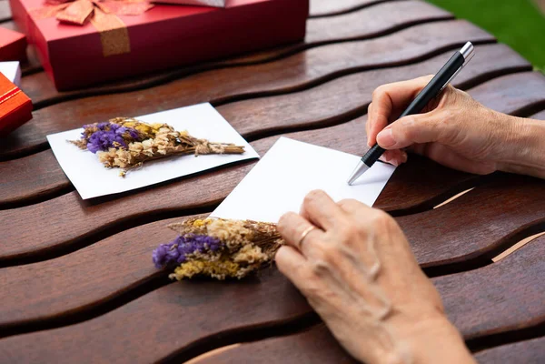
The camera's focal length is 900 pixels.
Input: If I'm looking through this camera, how far away is the blank white card at <298, 181>?
Options: 65.7 cm | 136.2 cm
Output: 65.7 cm
Input: Report the point-to-point distance between the dried flower bouquet at <143, 143> and the ballpoint pen at <421, 102>.
Options: 31.7 cm | 20.8 cm | 48.5 cm
Output: 20.8 cm
Input: Estimate how far from the lens the white paper card at <154, 169> is.
Options: 238.3 cm | 125.6 cm | 66.2 cm
Output: 66.2 cm
Input: Now determine: the ballpoint pen or the spot at <401, 288>, which is farther from the camera?
Options: the spot at <401, 288> | the ballpoint pen
Output: the ballpoint pen
Input: Camera-to-dried flower bouquet at <143, 143> range?
Options: 19.7 cm | 66.8 cm | 123.1 cm | 36.3 cm
Output: 66.8 cm
Input: how far is it the white paper card at <154, 169> to the blank white card at <298, 181>
Options: 10.6 cm | 45.0 cm | 21.8 cm | 5.1 cm
Output: 10.6 cm
Input: Tell me which of the spot at <193, 64> and the spot at <153, 195> sits nearer to the lens.
Options: the spot at <193, 64> | the spot at <153, 195>
Output: the spot at <153, 195>
Input: Camera distance of the spot at <104, 59>?
Options: 76.8 cm | 49.4 cm | 119.4 cm | 31.8 cm
Output: 76.8 cm
